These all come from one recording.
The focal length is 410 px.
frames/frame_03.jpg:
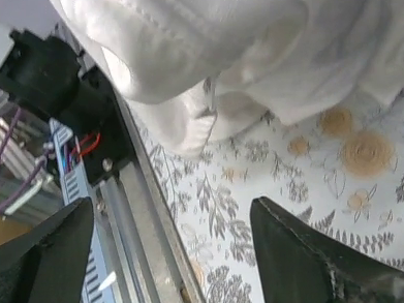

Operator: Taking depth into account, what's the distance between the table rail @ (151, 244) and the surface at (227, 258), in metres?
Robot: 0.088 m.
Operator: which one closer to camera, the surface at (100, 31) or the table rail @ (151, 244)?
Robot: The surface at (100, 31).
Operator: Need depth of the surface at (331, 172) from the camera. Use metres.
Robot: 0.346 m.
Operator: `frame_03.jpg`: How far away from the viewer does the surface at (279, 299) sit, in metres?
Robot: 0.112 m.
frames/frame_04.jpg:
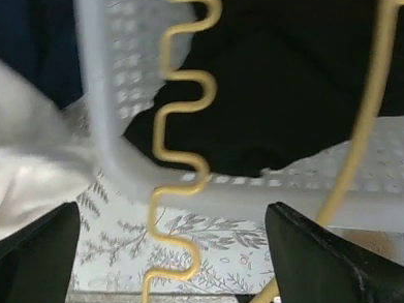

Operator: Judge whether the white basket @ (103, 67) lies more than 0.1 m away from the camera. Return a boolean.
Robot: True
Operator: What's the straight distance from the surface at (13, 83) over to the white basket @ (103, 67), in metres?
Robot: 0.132 m.
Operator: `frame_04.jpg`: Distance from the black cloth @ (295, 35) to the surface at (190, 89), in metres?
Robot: 0.064 m.
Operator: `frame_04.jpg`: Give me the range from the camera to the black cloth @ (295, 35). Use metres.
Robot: 0.223 m.
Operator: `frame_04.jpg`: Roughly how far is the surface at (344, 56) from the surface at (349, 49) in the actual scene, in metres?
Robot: 0.004 m.
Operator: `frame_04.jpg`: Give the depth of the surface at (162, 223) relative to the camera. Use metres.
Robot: 0.363 m.
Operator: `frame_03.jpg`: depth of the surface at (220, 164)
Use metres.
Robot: 0.408 m.
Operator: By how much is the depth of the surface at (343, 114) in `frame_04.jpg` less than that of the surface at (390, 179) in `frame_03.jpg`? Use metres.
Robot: 0.078 m.
